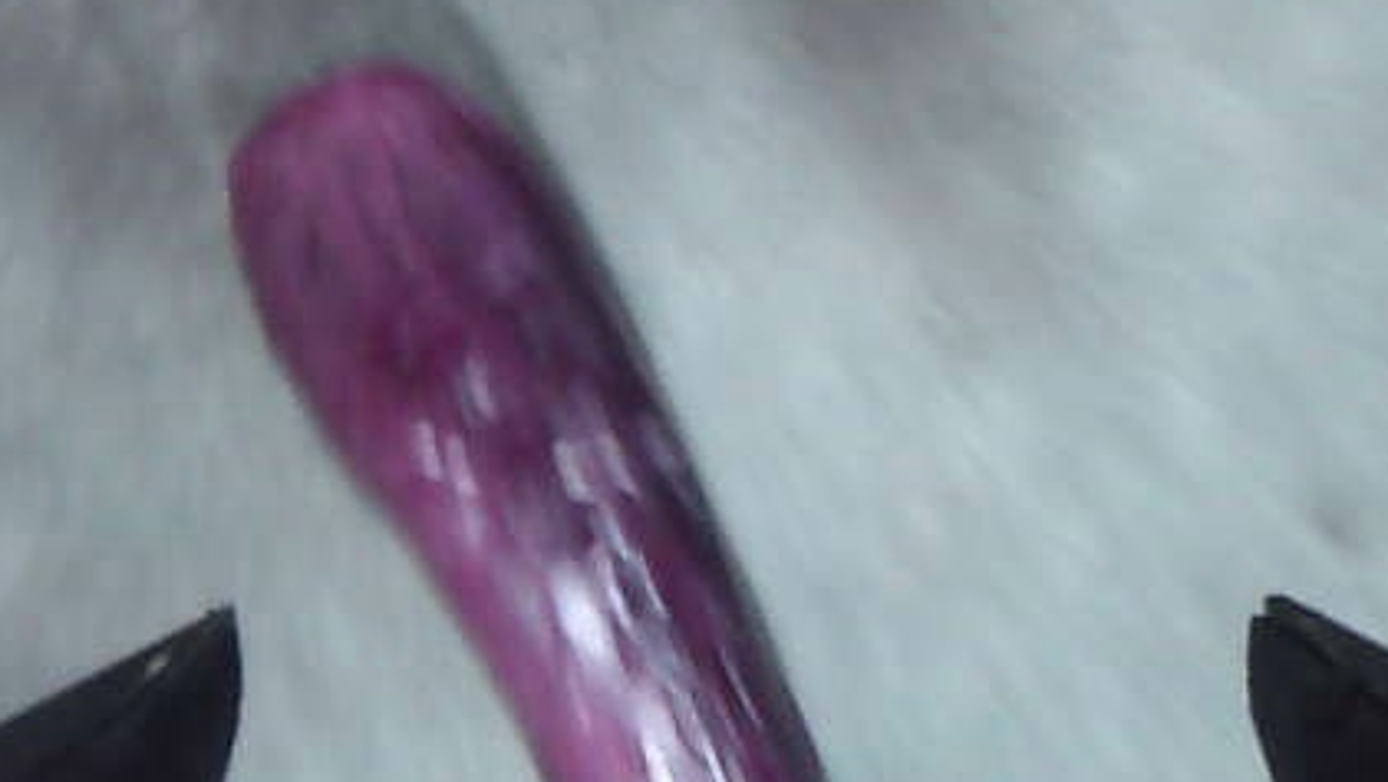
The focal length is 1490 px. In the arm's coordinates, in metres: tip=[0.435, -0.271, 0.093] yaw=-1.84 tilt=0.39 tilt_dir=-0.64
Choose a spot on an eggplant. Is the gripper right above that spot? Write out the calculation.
Eggplant: at (542, 582)
Where the gripper would land: (690, 575)
Error right in the picture ≈ -0.018 m
Error up in the picture ≈ 0.000 m
Picture right, in the arm's axes = (cos(yaw), sin(yaw)) = (cos(-1.84), sin(-1.84)) = (-0.266, -0.964)
Picture up, in the arm's axes = (-sin(yaw), cos(yaw)) = (0.964, -0.266)
Move = error right * picture right + error up * picture up = -0.018 * (-0.266, -0.964) + 0.000 * (0.964, -0.266) = (0.005, 0.017) m
Goal = tip + move = (0.435, -0.271) + (0.005, 0.017) = (0.440, -0.254) m
Length of the move = sqrt(0.005^2 + 0.017^2) = 0.018 m
Lined up (within 0.02 m)? 0.018 < 0.02, so yes
